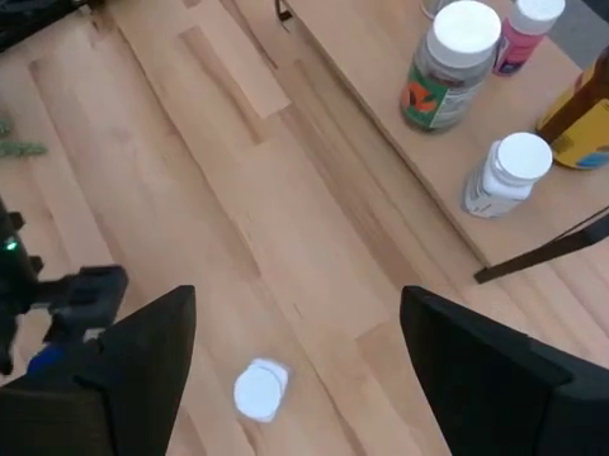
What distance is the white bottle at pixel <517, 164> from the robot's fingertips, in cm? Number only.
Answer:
28.2
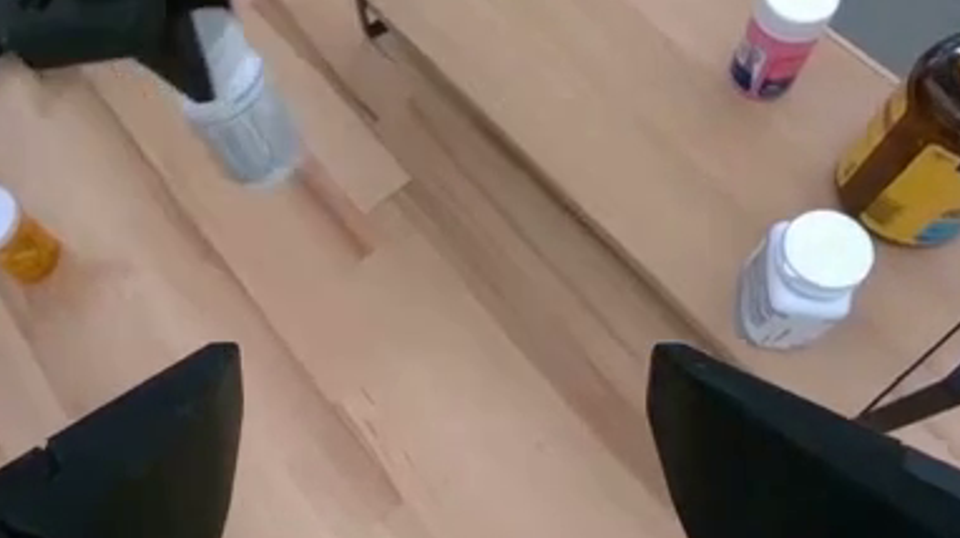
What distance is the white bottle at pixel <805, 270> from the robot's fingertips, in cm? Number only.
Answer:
31.9
